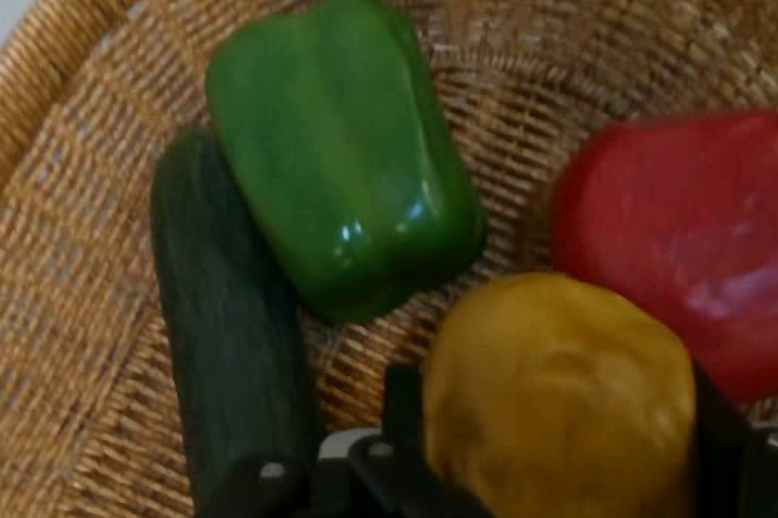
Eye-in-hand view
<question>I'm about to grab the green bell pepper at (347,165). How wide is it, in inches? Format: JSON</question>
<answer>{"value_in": 2.5}</answer>
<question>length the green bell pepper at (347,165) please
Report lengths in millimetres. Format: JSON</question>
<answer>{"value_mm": 95}</answer>
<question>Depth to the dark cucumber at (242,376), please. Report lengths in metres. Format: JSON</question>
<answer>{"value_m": 0.277}</answer>
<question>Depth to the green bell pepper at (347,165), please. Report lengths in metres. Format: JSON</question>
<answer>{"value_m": 0.264}</answer>
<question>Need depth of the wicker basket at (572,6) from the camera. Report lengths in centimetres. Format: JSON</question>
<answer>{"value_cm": 30.5}</answer>
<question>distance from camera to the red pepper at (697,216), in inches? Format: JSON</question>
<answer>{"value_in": 8.9}</answer>
